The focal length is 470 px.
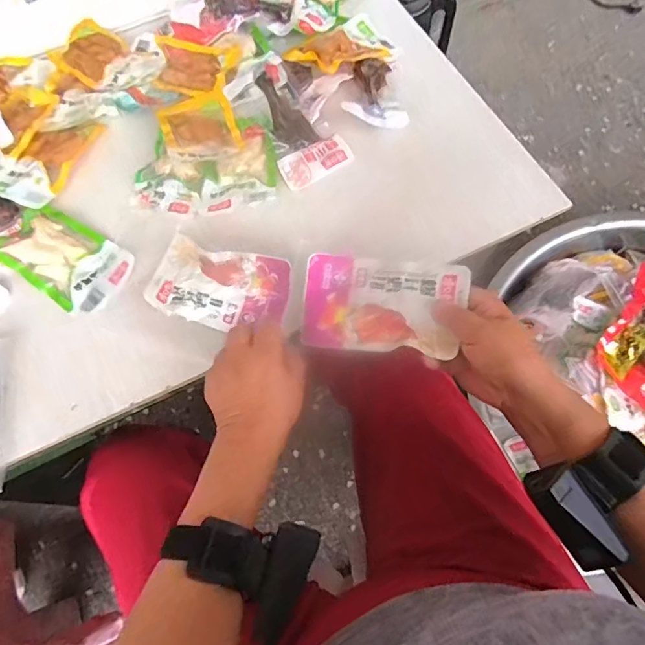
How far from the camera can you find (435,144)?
525 mm

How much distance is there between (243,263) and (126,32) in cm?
39.8

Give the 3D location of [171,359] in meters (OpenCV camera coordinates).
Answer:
(-0.141, 0.035, 0.436)

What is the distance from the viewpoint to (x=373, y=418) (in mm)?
451

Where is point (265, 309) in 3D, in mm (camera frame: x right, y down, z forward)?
(-54, -13, 444)

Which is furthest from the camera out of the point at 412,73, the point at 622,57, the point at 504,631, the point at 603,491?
the point at 622,57

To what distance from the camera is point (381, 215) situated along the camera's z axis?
0.490m

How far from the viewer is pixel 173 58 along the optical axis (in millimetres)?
573

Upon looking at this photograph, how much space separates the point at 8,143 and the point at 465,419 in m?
0.565

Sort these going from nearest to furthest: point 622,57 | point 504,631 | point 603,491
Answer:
1. point 504,631
2. point 603,491
3. point 622,57

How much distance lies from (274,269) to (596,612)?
34.4 centimetres

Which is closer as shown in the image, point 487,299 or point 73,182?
point 487,299

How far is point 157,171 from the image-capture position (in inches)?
20.12

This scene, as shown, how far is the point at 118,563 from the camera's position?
0.408m

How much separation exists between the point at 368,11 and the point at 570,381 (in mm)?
586

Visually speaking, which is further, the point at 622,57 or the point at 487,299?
the point at 622,57

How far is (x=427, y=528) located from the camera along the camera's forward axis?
41.4 centimetres

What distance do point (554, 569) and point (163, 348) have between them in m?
0.388

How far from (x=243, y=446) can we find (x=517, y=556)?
25.2cm

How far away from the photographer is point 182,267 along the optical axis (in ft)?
1.509

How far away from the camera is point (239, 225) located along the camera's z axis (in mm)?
473

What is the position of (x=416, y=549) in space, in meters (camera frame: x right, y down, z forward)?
(0.082, 0.198, 0.408)

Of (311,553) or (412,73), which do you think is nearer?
(311,553)
